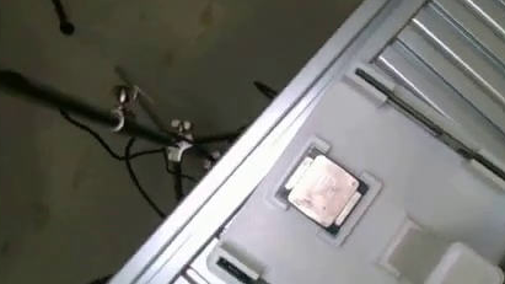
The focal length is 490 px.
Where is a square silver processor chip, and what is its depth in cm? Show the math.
Location: (324, 191)
Opposite edges: (296, 171), (349, 210)
Apparent size = √((349 - 296)² + (210 - 171)²) = 66 px
Actual size ≈ 4.8 cm
Distance from the camera = focal length · actual size / apparent size = 490 · 4.8 / 66 = 35.6 cm
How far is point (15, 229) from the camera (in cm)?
123.9
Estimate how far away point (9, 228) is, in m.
1.24
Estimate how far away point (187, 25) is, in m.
1.25
